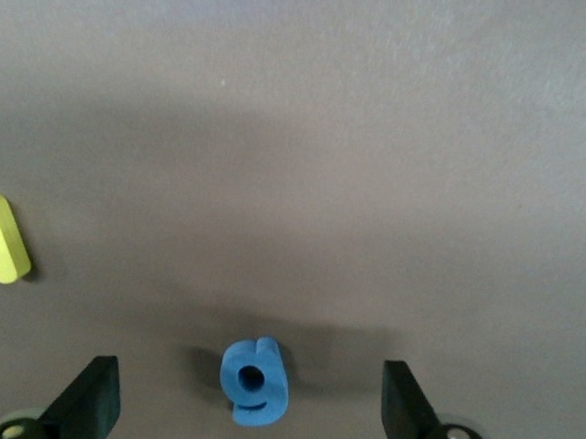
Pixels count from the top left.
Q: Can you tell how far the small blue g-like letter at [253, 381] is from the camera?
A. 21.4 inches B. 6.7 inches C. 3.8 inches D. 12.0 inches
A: B
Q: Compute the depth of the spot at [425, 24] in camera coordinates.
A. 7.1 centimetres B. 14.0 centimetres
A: B
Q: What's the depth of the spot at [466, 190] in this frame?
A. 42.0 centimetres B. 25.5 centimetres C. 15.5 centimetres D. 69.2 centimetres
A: C
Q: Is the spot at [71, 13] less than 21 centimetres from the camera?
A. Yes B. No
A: A
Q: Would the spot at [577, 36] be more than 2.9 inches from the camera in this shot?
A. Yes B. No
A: A
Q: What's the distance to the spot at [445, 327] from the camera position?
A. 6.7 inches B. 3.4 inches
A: A
